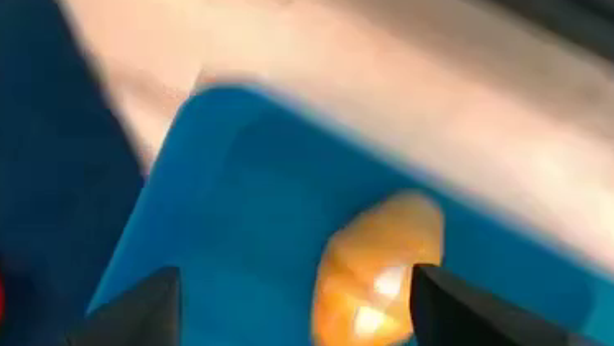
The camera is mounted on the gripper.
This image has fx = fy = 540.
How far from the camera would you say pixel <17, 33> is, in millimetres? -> Looks like 215 millimetres.
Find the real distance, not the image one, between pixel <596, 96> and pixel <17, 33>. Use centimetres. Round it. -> approx 23 centimetres
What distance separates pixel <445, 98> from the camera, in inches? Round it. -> It's roughly 9 inches from the lens.
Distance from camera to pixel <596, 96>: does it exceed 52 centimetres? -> no
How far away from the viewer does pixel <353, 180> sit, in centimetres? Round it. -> I'd estimate 22 centimetres.
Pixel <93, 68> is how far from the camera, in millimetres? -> Around 217 millimetres.
